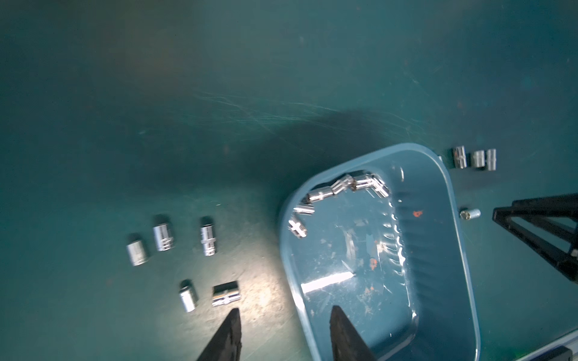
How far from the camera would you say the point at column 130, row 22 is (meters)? About 0.166m from the camera.
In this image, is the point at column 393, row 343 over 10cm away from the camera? yes
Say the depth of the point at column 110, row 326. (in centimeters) Around 17.7cm.
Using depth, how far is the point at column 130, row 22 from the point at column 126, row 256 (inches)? Just about 7.3in.
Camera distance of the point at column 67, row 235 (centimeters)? 16.5cm.
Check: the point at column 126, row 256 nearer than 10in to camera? yes
